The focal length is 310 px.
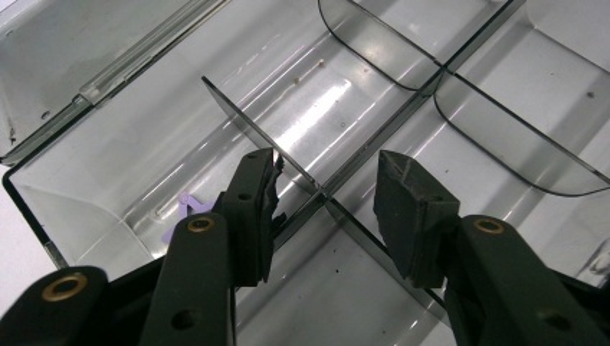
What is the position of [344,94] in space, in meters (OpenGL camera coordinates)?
(0.017, 0.033, -0.132)

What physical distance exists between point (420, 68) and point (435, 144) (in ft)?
0.097

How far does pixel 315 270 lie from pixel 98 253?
0.079 meters

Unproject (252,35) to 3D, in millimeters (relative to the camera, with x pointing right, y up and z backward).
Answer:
(-25, 65, -146)

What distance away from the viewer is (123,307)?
0.180 ft

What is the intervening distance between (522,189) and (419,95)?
0.175 feet

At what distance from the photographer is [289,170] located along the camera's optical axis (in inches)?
4.77

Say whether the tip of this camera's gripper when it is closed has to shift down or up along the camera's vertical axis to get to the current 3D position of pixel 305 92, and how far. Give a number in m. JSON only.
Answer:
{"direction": "up", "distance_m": 0.036}

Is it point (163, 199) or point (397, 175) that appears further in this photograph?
point (163, 199)

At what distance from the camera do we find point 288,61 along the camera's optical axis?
0.457 feet

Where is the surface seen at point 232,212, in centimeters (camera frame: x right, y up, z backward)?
(-1.5, -0.8, -6.5)

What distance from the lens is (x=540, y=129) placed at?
12.1 cm

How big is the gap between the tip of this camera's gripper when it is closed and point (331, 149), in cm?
1.8

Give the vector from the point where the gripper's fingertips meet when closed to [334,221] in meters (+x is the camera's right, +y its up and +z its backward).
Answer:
(0.001, -0.016, -0.004)

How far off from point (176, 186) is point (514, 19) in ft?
0.535

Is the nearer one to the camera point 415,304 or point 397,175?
point 397,175

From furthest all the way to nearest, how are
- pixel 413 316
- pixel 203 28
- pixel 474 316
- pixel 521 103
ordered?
pixel 203 28 → pixel 521 103 → pixel 413 316 → pixel 474 316

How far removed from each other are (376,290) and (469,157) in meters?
0.062

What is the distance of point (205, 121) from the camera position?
134 millimetres

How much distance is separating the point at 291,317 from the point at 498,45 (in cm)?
14.0

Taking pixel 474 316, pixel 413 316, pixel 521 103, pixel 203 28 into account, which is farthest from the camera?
pixel 203 28

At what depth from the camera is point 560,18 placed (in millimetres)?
136

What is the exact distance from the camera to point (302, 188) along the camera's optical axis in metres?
0.119

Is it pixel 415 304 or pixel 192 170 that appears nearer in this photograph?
pixel 415 304

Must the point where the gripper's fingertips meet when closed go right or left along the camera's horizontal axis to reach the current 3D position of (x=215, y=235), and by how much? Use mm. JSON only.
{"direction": "left", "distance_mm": 27}

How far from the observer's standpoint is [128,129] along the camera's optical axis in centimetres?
13.6

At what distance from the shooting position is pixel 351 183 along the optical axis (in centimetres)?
12.0
